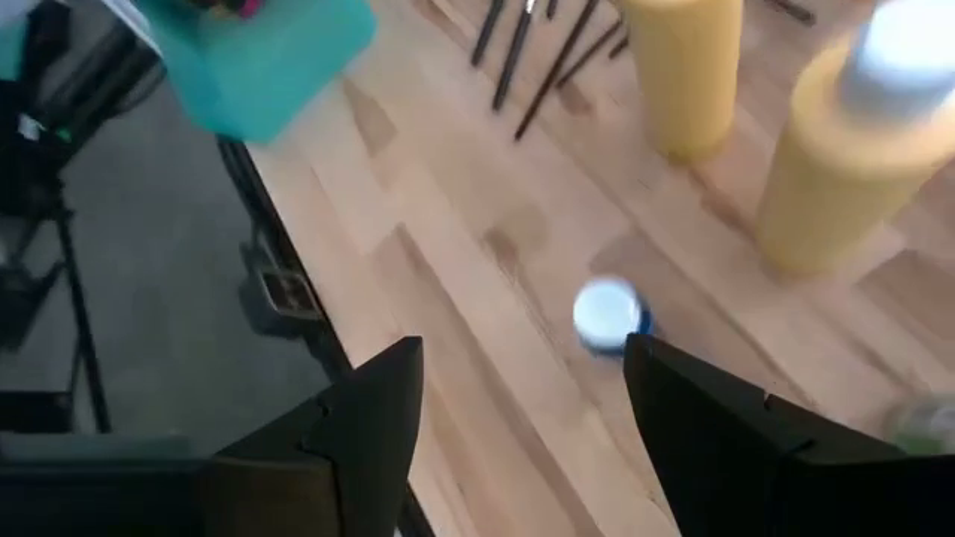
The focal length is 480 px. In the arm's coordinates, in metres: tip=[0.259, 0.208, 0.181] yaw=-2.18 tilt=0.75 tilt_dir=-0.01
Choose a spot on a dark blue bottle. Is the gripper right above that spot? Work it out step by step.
Dark blue bottle: pixel (611, 316)
Going straight down, the gripper lands at: (666, 373)
Gap right in the image ≈ -0.006 m
Gap up in the image ≈ 0.021 m
Image right, in the arm's axes = (cos(yaw), sin(yaw)) = (cos(-2.18), sin(-2.18)) = (-0.572, -0.820)
Image up, in the arm's axes = (-sin(yaw), cos(yaw)) = (0.820, -0.572)
Move = gap right * image right + gap up * image up = -0.006 * (-0.572, -0.820) + 0.021 * (0.820, -0.572) = (0.021, -0.007) m
Goal = tip + move = (0.259, 0.208) + (0.021, -0.007) = (0.280, 0.201) m
Distance to move = sqrt(0.021^2 + (-0.007)^2) = 0.022 m
Lined up (within 0.02 m)? 0.022 >= 0.02, so no
